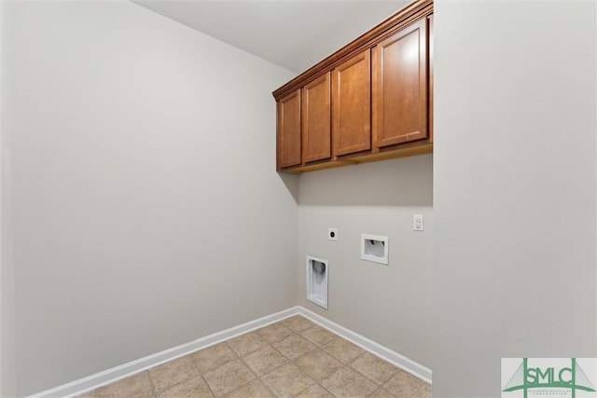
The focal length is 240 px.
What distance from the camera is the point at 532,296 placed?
675 millimetres

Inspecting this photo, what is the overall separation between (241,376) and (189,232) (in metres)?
1.16

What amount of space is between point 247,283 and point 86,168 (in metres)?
1.60

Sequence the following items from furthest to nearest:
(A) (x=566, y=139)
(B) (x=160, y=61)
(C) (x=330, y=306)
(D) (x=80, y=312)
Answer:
(C) (x=330, y=306)
(B) (x=160, y=61)
(D) (x=80, y=312)
(A) (x=566, y=139)

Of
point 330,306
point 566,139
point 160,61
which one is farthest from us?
point 330,306

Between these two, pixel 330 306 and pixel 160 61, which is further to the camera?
pixel 330 306

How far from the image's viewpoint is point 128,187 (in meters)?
1.77

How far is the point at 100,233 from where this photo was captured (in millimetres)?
1672

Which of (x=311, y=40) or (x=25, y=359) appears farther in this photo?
(x=311, y=40)

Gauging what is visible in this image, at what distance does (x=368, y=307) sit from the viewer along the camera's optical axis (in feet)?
6.87

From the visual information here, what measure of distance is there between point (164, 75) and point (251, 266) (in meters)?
1.84

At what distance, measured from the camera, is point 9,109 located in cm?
136

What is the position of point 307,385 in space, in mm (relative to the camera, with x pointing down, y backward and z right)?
(1279, -1641, 61)

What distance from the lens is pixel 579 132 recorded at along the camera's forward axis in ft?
1.98

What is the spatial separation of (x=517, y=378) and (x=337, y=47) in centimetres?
250

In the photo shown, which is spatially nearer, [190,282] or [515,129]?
[515,129]

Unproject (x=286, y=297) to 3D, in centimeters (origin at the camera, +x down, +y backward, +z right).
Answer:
(110, -267, -13)

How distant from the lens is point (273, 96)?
2.55 metres

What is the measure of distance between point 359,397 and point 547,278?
1.41m

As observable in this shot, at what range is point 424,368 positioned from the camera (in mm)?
1709

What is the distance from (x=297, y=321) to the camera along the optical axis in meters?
2.56

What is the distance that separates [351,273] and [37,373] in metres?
2.27

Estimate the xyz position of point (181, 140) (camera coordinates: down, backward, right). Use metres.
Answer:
(-0.49, -1.99, -0.98)
